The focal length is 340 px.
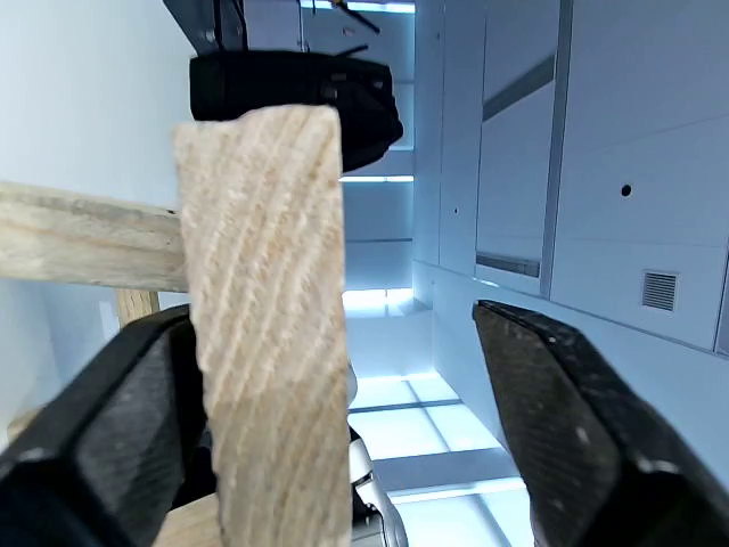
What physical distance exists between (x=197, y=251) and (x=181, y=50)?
0.830 metres

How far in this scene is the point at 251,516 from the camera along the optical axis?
0.070 metres

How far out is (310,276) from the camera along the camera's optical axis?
70 millimetres

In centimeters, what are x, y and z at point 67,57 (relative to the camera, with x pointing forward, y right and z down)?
(33.7, -29.7, -23.4)

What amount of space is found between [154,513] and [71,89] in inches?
17.88

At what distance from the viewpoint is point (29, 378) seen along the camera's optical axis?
11.09 inches

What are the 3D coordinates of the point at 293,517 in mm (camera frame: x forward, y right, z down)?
(71, -15, 46)

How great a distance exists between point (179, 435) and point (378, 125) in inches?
32.03

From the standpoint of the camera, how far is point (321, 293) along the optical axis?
7.0cm

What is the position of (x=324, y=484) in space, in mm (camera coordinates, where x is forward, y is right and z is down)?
(71, -9, 40)

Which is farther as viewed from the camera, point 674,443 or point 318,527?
point 318,527

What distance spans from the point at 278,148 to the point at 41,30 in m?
0.410

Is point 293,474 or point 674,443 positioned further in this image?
point 293,474

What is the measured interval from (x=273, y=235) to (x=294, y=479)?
0.050 m

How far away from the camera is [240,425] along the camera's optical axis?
6.9cm

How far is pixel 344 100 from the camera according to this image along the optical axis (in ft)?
2.387

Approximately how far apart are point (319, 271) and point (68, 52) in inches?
17.99

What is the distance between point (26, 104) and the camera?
0.932ft

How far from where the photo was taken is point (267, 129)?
0.229ft

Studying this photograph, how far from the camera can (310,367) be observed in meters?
0.070
